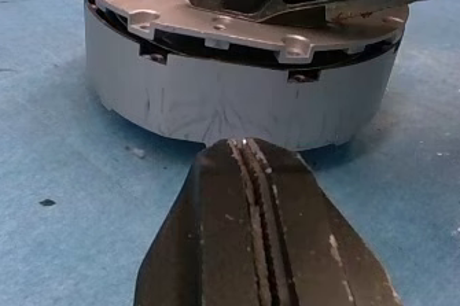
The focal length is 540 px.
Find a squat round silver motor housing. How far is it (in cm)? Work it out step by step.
Pixel: (192, 74)
Edge pixels: (86, 27), (397, 47)
Size in pixels = √((397 − 86)² + (47 − 27)²) = 312 px
Physical size ≈ 8.2 cm
Depth = focal length × physical size / size in pixels = 540 × 8.2 / 312 = 14.2 cm
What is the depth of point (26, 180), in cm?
13.7
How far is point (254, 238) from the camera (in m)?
0.070
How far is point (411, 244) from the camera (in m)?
0.129
